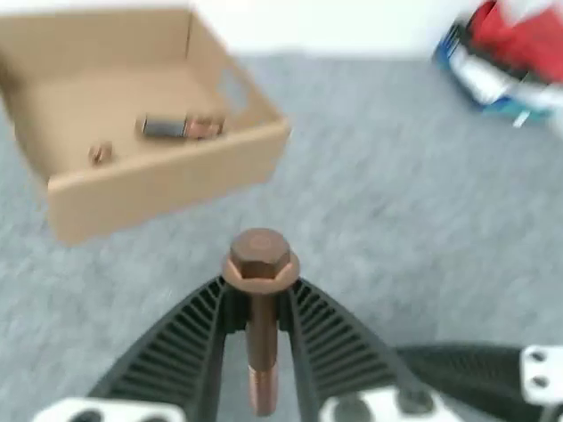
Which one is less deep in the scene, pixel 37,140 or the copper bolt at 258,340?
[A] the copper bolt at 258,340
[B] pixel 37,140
A
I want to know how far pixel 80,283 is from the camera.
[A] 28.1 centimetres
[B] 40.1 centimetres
A
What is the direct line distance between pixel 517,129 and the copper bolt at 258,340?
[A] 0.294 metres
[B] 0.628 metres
B
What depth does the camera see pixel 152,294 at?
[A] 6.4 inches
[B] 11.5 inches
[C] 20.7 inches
B
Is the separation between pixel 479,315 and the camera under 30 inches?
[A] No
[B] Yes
B
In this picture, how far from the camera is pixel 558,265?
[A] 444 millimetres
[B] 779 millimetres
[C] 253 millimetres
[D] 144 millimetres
A
